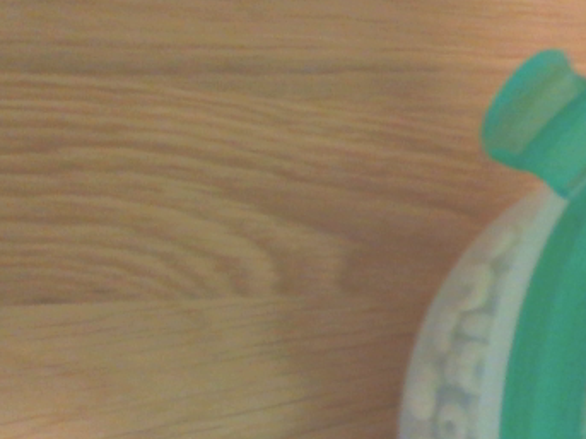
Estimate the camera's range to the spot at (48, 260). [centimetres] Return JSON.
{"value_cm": 24.1}

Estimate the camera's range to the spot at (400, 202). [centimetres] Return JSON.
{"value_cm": 29.5}

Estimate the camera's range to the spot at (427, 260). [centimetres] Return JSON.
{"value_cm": 29.8}

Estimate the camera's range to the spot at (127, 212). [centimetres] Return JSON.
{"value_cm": 25.2}

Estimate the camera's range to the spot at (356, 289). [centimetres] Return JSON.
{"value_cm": 28.3}

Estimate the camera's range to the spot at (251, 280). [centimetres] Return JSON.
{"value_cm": 26.7}

